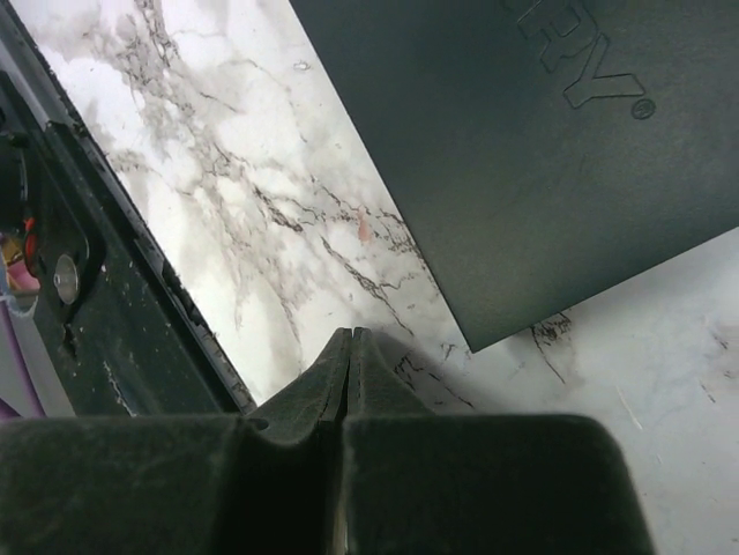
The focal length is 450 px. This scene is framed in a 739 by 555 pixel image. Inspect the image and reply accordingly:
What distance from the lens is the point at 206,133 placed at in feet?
0.642

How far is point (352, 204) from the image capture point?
0.152 metres

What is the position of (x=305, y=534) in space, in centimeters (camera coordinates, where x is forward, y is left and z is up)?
(6.2, 0.9, -3.5)

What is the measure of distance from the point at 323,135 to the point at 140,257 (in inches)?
5.69

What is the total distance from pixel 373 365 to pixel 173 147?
0.527 feet

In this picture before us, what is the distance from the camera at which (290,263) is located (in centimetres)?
17.1

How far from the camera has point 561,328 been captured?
0.116 meters

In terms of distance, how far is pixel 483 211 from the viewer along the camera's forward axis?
0.102m

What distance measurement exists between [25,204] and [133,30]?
0.142 metres

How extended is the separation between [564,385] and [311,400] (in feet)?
0.225

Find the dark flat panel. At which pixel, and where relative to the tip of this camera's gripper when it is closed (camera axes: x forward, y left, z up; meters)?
[554, 152], offset (-0.057, -0.043, 0.046)

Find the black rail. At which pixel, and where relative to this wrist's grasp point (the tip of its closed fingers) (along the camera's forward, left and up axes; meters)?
(69, 266), offset (0.119, 0.175, 0.028)

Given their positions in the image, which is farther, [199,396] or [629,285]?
[199,396]

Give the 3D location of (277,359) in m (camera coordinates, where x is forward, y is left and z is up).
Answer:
(0.179, 0.037, -0.031)

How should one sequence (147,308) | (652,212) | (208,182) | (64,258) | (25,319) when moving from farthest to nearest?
(25,319), (64,258), (147,308), (208,182), (652,212)

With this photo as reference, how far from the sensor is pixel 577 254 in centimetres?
9.2

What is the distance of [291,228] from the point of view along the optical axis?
0.557 feet

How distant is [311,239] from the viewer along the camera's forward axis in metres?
0.164

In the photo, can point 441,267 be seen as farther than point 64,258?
No
